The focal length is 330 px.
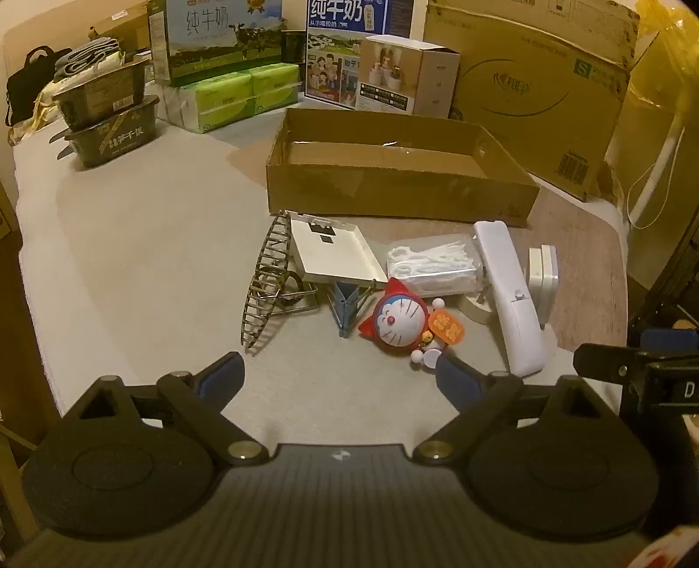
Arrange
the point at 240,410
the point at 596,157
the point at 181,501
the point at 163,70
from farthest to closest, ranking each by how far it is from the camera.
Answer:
the point at 163,70 → the point at 596,157 → the point at 240,410 → the point at 181,501

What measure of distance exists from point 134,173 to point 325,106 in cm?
43.0

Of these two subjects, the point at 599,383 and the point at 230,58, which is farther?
the point at 230,58

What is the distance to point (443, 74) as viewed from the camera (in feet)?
1.532

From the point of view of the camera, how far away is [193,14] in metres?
0.403

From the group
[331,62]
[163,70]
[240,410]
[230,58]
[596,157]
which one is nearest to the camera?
[240,410]

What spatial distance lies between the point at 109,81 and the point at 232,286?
466 millimetres

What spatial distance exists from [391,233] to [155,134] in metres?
0.528

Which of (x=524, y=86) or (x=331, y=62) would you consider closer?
(x=524, y=86)

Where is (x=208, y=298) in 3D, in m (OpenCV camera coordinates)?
(-0.121, 0.020, 0.278)

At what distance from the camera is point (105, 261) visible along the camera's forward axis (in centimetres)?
29.6

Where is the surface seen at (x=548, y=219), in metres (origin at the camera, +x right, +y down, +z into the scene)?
(0.312, -0.086, 0.414)

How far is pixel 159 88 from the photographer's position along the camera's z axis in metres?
0.522

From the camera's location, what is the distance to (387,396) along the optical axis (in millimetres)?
228

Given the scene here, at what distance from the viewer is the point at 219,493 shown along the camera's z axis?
0.150 ft

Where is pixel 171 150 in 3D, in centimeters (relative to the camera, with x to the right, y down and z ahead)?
(-29.7, -22.1, 48.6)

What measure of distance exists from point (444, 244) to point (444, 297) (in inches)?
1.97

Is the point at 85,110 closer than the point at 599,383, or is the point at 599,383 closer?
the point at 599,383

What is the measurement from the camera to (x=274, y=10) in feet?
1.684

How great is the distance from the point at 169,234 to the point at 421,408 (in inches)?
12.38

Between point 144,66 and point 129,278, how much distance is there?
1.441 ft

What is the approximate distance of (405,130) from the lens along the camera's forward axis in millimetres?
492

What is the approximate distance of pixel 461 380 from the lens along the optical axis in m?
0.105
